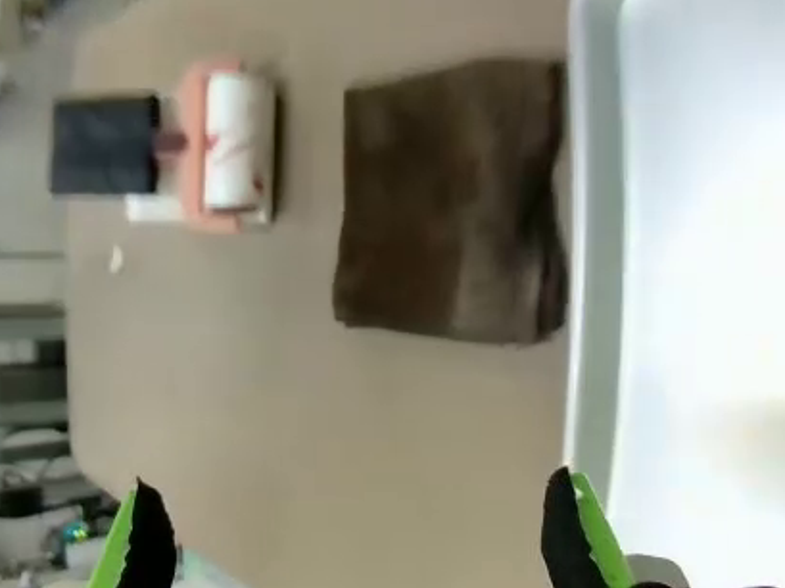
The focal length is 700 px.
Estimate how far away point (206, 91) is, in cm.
52.2
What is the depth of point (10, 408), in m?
2.130
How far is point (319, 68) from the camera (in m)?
0.512
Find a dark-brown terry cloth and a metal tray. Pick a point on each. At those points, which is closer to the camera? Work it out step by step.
Dark-brown terry cloth: pixel (450, 252), depth ≈ 40.0 cm
Metal tray: pixel (757, 41), depth ≈ 27.1 cm
Depths: 27.1 < 40.0
Closer: metal tray
